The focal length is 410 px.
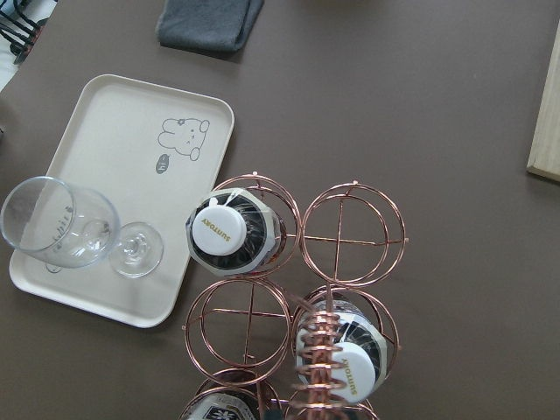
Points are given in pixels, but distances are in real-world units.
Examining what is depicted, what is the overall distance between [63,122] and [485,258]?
22.93 inches

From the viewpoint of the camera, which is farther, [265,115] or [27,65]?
[27,65]

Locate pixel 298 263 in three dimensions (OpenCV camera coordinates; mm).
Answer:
(23, 63, 502)

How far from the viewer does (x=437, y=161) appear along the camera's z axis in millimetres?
513

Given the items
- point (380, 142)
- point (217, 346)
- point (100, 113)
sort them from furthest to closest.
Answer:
1. point (100, 113)
2. point (380, 142)
3. point (217, 346)

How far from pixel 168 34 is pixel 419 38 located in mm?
348

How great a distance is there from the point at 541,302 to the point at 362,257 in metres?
0.209

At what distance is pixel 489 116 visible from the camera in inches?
20.42

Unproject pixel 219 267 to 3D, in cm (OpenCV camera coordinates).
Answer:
(-4.6, 4.2, 30.9)

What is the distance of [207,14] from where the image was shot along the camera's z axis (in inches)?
22.69

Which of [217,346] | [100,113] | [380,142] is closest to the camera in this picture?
[217,346]

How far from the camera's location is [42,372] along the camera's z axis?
0.501 m

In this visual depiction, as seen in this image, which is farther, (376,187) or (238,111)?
(238,111)

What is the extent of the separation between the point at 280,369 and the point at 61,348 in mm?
274

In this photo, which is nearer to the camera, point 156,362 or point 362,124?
point 156,362

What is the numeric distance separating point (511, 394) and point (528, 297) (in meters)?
0.111

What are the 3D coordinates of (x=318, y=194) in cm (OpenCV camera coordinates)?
(4.9, -2.3, 51.8)

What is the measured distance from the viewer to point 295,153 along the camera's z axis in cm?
53.1

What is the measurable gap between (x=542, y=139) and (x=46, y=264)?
2.130 feet

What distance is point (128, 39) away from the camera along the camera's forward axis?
587 millimetres

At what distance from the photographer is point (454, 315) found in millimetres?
474

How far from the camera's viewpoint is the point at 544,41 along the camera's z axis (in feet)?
1.747

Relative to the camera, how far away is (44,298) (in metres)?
0.520
